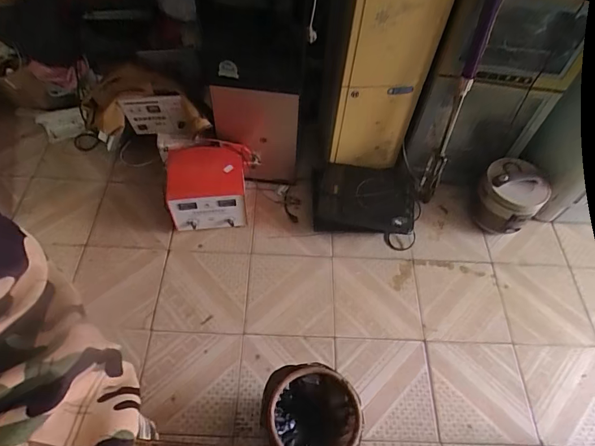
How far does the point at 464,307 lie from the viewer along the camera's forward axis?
1326 millimetres

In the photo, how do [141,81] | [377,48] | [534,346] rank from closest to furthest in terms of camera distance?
1. [377,48]
2. [141,81]
3. [534,346]

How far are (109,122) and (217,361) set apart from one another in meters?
0.833

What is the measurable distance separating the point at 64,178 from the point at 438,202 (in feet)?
4.465

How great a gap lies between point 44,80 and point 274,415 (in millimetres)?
1310

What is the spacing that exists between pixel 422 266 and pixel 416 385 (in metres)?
0.382

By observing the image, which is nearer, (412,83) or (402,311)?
(412,83)

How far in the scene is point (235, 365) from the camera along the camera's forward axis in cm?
120.7

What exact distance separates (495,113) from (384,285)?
2.093ft

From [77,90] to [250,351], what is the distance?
1.016m

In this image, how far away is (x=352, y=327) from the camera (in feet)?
4.224

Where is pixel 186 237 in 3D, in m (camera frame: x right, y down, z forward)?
(-0.370, 0.048, 1.368)

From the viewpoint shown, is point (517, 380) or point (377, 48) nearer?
point (377, 48)

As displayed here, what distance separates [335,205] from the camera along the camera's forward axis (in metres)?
1.326

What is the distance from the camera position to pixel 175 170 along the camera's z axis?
135.8 cm

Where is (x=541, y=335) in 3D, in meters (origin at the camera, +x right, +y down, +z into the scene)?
(0.774, 0.356, 1.301)

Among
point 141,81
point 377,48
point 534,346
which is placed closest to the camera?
point 377,48

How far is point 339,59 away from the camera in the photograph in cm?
111.2

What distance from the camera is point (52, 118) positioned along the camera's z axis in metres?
1.469

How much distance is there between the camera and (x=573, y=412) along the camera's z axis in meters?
1.209

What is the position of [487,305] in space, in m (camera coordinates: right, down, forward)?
(0.621, 0.270, 1.335)

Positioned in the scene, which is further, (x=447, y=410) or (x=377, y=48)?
(x=447, y=410)

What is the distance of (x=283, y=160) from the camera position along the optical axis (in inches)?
54.20
